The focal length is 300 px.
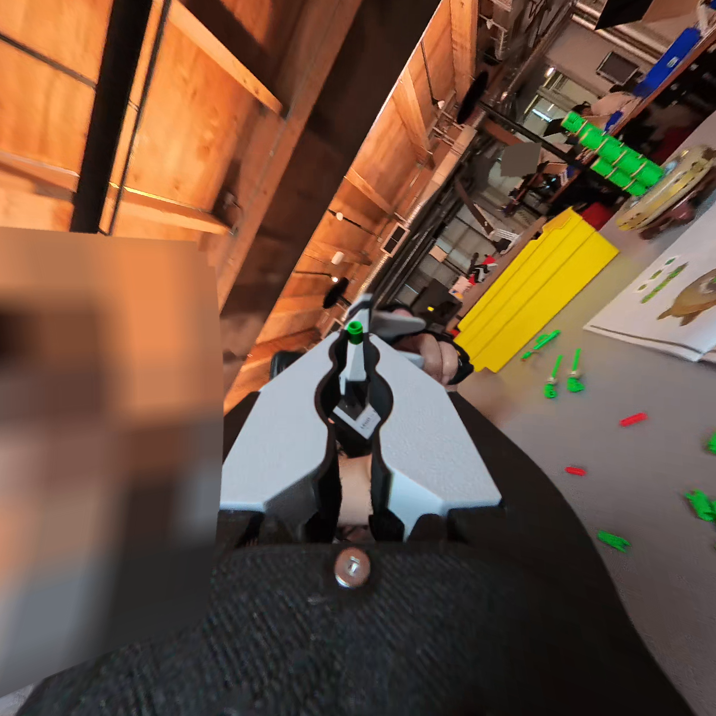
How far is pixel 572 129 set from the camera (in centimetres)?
38.7

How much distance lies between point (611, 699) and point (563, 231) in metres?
0.58

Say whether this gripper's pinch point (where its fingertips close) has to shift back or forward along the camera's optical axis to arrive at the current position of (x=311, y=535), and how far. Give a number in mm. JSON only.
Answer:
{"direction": "forward", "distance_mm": 67}

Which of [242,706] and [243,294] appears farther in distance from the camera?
[243,294]

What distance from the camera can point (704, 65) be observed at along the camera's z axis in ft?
5.91

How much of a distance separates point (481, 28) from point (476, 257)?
529.0cm

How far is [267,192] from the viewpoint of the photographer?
10.132 feet

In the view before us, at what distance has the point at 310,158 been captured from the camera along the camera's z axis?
317.9 centimetres

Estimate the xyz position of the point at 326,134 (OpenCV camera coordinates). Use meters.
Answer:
(-0.325, -2.332, 3.139)

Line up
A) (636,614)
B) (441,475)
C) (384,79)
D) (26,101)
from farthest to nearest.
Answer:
1. (384,79)
2. (26,101)
3. (636,614)
4. (441,475)

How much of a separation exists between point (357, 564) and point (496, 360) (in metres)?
0.57

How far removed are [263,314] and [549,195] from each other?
4.86m

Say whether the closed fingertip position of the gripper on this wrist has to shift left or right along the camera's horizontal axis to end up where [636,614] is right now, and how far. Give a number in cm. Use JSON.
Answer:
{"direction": "right", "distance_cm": 12.4}

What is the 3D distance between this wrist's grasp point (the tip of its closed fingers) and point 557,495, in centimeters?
10.8

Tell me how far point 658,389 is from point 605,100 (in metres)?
4.49

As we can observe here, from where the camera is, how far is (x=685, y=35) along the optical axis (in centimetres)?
182.3

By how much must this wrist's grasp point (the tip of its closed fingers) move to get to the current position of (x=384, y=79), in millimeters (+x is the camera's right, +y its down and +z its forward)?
(284, -2940, 3029)

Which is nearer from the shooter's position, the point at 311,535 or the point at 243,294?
the point at 311,535

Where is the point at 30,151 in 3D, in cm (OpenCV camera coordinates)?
(-206.6, -130.6, 189.7)

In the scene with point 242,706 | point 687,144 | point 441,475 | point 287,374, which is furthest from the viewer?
point 687,144

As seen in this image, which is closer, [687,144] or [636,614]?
[636,614]

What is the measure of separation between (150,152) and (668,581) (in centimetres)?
334.8

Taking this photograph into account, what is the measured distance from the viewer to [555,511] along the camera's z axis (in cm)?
6.2

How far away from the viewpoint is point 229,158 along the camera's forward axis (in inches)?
116.99

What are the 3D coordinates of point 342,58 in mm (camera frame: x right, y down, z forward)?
(-138, -2733, 2740)

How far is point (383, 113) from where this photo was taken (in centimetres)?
444.4

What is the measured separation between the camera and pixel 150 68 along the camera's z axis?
159.9cm
